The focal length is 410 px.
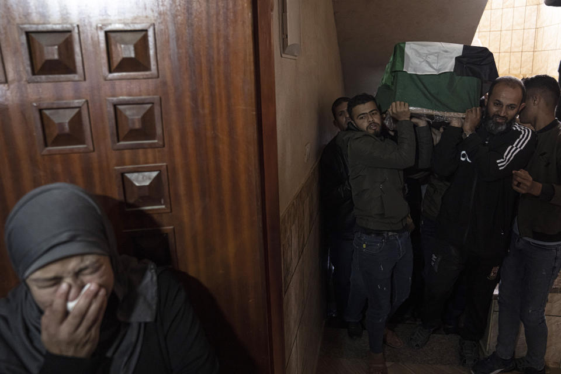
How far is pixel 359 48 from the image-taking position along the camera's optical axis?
3891 millimetres

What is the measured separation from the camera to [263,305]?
135 centimetres

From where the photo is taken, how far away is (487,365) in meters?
2.43

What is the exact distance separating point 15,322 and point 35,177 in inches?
15.3

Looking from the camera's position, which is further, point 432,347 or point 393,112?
point 432,347

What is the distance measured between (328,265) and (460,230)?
1114 mm

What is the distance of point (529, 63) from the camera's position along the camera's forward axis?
16.5 ft

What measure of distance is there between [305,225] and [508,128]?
3.94 feet

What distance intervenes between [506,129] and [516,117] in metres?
0.12

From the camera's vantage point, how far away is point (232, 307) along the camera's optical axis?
1340mm

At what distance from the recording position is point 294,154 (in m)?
1.85

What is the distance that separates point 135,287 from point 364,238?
155 centimetres

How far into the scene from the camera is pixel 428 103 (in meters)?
2.23

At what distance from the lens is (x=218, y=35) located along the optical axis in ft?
3.79

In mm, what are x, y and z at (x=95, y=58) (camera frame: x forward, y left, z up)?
(1094, 493, 342)

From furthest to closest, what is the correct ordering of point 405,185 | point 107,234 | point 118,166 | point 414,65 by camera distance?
point 405,185 → point 414,65 → point 118,166 → point 107,234

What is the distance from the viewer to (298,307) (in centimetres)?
194

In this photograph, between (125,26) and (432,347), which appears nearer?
(125,26)

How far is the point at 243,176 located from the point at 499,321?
6.54 ft

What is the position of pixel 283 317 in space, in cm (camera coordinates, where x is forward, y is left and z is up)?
(146, -1, -47)

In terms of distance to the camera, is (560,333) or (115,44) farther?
(560,333)

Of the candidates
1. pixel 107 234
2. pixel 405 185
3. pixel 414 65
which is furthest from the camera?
pixel 405 185

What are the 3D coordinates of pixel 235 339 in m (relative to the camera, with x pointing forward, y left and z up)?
(1.37, 0.15, -0.51)
